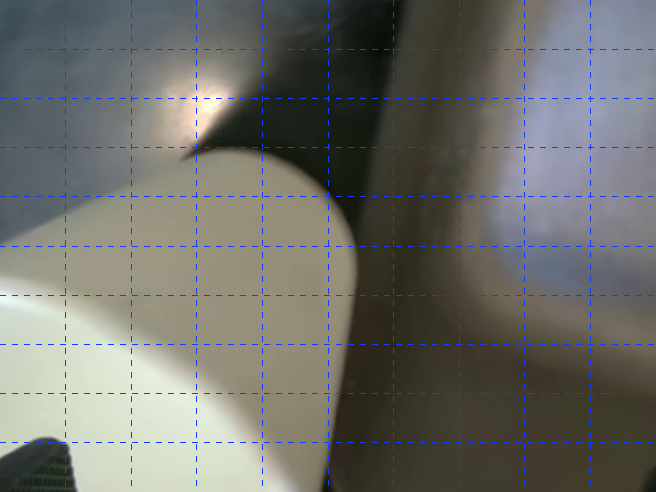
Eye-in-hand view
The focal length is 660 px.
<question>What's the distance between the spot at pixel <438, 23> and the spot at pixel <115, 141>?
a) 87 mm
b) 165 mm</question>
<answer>a</answer>
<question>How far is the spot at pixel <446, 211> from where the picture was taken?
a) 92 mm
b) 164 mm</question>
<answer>b</answer>
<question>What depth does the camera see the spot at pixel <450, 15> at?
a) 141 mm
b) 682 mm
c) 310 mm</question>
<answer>a</answer>
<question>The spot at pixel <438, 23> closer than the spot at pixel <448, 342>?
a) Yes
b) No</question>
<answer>a</answer>
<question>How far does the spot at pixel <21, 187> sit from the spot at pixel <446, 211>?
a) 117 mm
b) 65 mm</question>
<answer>a</answer>
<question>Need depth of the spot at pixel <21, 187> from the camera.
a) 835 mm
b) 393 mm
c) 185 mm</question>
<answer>c</answer>
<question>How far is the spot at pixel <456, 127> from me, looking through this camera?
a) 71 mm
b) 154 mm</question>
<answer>b</answer>
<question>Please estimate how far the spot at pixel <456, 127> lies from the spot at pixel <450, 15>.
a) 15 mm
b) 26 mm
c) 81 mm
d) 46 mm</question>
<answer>b</answer>
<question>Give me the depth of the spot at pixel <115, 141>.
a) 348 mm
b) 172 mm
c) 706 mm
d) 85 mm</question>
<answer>b</answer>
